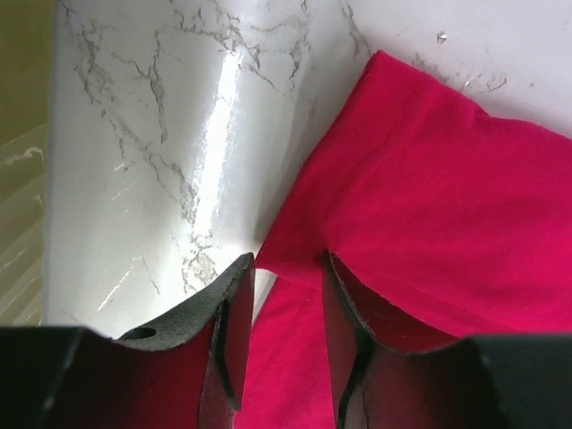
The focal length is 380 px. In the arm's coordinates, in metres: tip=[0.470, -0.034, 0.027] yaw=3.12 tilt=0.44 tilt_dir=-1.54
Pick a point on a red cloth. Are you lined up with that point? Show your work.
Red cloth: at (453, 207)
Spot straight below the gripper: (286, 259)
Gap right in the picture ~ 0.064 m
Gap up in the picture ~ 0.022 m
Picture right, in the arm's axes = (cos(yaw), sin(yaw)) = (cos(3.12), sin(3.12)) = (-1.000, 0.022)
Picture up, in the arm's axes = (-sin(yaw), cos(yaw)) = (-0.022, -1.000)
Move = gap right * picture right + gap up * picture up = 0.064 * (-1.000, 0.022) + 0.022 * (-0.022, -1.000) = (-0.064, -0.021) m
New position = tip + move = (0.470, -0.034) + (-0.064, -0.021) = (0.406, -0.055) m
Length of the move = sqrt((-0.064)**2 + (-0.021)**2) = 0.067 m
Lined up (within 0.02 m)? 0.067 >= 0.02, so no
